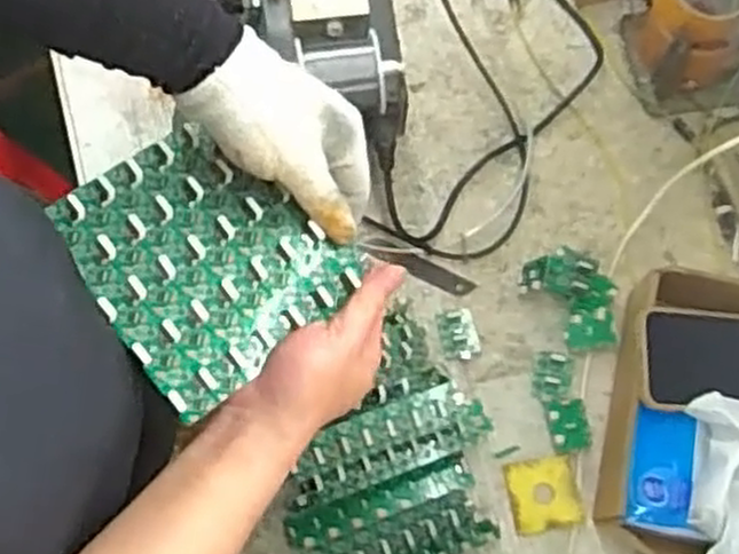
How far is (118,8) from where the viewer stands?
439 millimetres

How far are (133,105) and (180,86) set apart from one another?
335mm

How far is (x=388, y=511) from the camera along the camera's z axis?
665mm

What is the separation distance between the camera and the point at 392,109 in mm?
722

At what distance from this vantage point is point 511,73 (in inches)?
31.55

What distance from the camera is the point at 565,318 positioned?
2.421 feet

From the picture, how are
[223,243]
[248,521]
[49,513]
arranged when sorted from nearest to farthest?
[49,513] → [248,521] → [223,243]

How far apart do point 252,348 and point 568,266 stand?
329 mm

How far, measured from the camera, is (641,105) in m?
0.797

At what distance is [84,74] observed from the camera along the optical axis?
0.772 m

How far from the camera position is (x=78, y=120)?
779 millimetres

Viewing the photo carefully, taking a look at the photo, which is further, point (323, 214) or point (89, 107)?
point (89, 107)

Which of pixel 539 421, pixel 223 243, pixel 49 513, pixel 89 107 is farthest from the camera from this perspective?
pixel 89 107

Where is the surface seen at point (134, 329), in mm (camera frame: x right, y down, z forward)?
(-128, 29, 483)

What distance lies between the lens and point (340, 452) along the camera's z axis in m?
0.649

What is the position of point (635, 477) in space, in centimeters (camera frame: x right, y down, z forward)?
(19.6, 14.9, 64.3)

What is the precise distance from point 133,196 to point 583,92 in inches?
17.79

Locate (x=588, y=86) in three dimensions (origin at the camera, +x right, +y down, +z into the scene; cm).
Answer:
(19.7, -17.2, 79.8)

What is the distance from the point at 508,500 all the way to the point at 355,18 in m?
0.403

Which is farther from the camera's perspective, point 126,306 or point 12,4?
point 126,306

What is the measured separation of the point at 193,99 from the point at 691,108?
0.506 meters

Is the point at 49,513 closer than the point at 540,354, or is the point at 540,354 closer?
the point at 49,513
